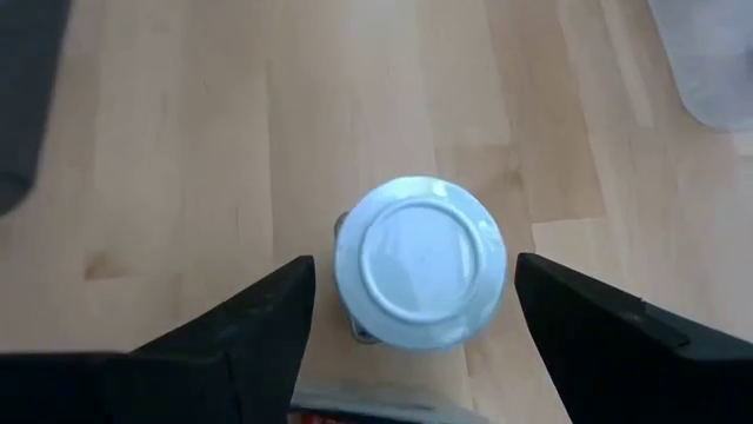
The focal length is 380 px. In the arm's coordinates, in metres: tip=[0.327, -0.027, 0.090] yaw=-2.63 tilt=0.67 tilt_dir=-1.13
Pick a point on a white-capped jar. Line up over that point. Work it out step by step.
White-capped jar: pixel (420, 262)
Where the gripper would land: (412, 274)
Gap right in the picture ≈ 0.000 m
Gap up in the picture ≈ 0.001 m
Picture right, in the arm's axes = (cos(yaw), sin(yaw)) = (cos(-2.63), sin(-2.63)) = (-0.872, -0.490)
Picture up, in the arm's axes = (-sin(yaw), cos(yaw)) = (0.490, -0.872)
Move = gap right × picture right + gap up × picture up = 0.000 × (-0.872, -0.490) + 0.001 × (0.490, -0.872) = (0.000, -0.001) m
Goal = tip + move = (0.327, -0.027) + (0.000, -0.001) = (0.327, -0.028) m
Length of the move = √(0.000² + (-0.001)²) = 0.001 m
Lined up before the move (within 0.02 m)? 0.001 < 0.02, so yes
